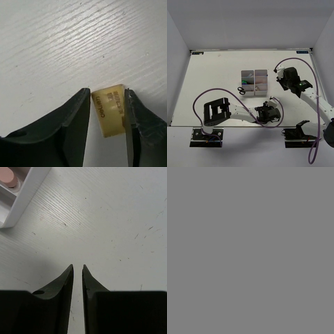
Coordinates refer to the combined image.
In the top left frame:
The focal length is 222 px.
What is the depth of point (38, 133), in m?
0.075
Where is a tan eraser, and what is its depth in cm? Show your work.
Pixel: (111, 113)
Edge pixels: (106, 88), (119, 133)
Span in the image = √((119 - 106)² + (133 - 88)²) = 47 px
Real span ≈ 3.3 cm
Depth = focal length · real span / span in the image = 222 · 3.3 / 47 = 15.6 cm
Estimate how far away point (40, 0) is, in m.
0.166
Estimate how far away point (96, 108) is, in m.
0.153
